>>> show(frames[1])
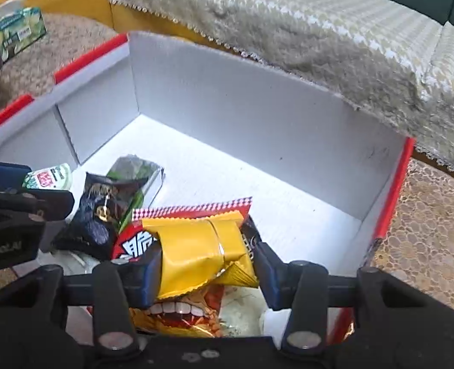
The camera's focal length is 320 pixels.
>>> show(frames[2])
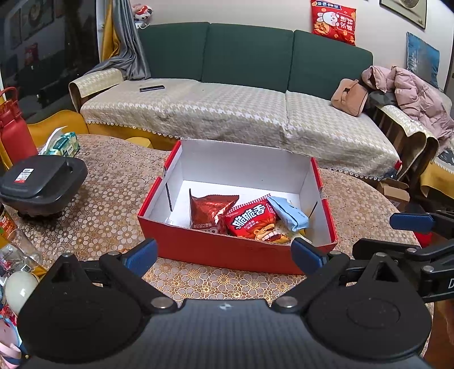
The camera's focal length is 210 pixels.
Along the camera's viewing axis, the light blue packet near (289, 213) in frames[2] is 0.335 metres out.
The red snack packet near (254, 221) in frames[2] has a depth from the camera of 0.338 metres.
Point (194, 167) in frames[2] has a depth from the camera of 0.457 metres.
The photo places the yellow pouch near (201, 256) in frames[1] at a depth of 0.132 metres.
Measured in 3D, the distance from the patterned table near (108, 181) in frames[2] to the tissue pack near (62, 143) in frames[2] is 0.218 metres.
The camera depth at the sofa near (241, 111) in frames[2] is 0.954 metres.
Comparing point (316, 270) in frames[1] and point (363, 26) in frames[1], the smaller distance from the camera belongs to point (316, 270) in frames[1].
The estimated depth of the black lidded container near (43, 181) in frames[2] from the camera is 0.313 metres.
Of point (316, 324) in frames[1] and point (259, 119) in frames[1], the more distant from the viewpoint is point (259, 119) in frames[1].
